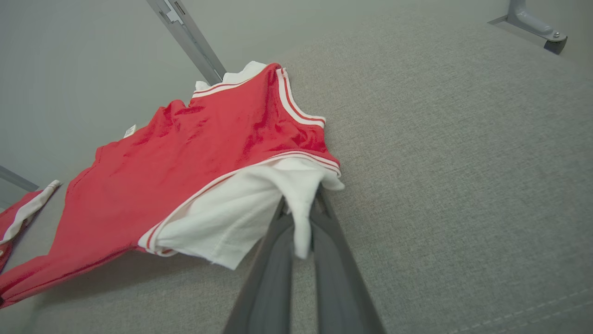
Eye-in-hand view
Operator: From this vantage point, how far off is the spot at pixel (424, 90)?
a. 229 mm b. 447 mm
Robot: a.
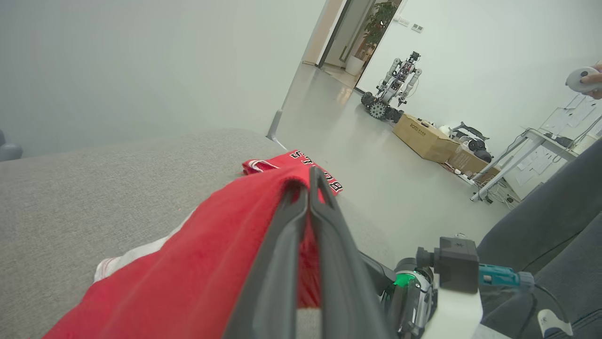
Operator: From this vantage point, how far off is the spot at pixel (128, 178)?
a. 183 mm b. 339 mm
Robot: b.
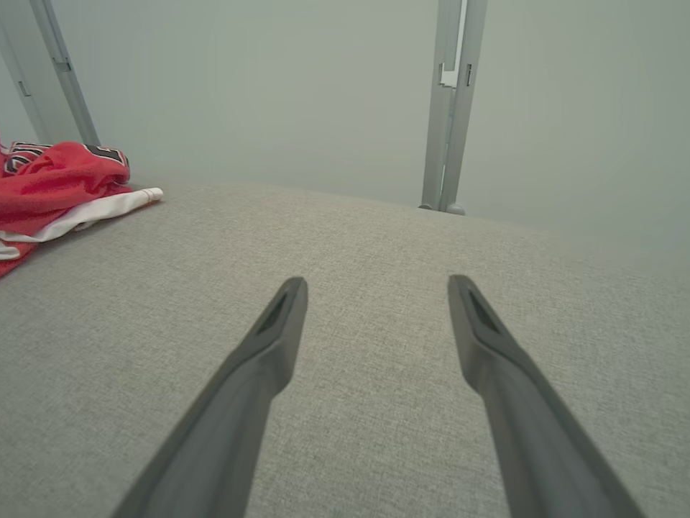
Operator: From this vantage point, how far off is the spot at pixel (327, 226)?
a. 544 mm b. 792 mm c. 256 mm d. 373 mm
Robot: d.
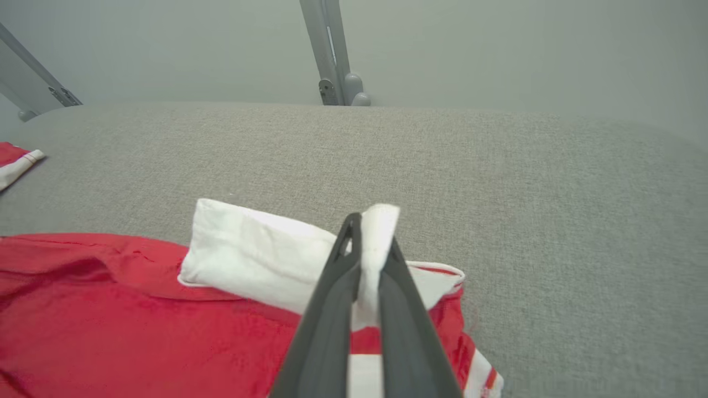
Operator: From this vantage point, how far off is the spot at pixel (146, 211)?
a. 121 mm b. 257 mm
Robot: b.
